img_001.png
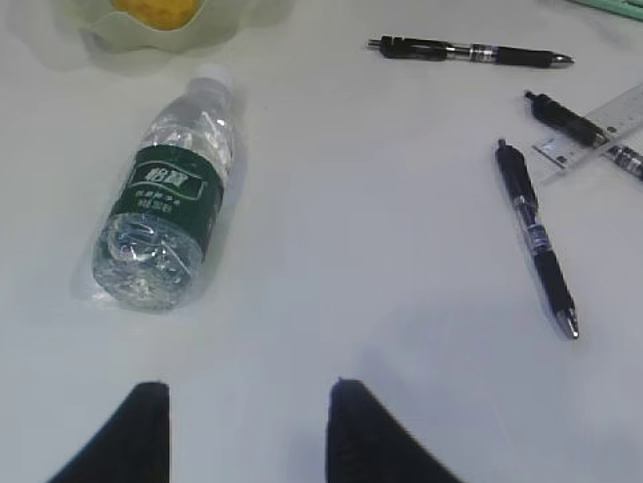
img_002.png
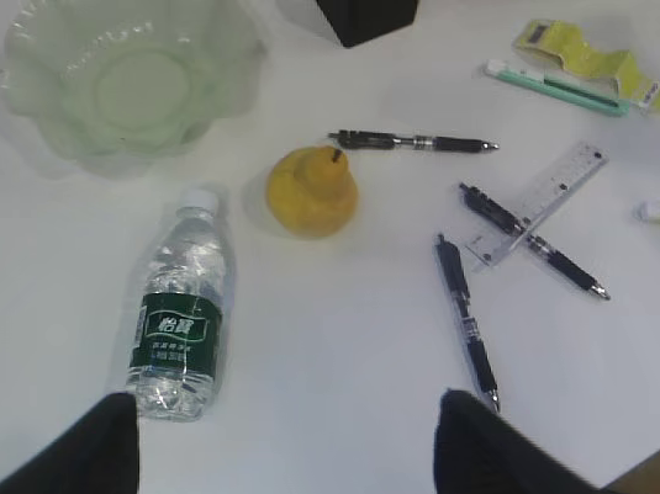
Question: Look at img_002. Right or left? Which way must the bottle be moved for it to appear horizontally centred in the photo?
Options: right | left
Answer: right

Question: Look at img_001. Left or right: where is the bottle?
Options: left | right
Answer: left

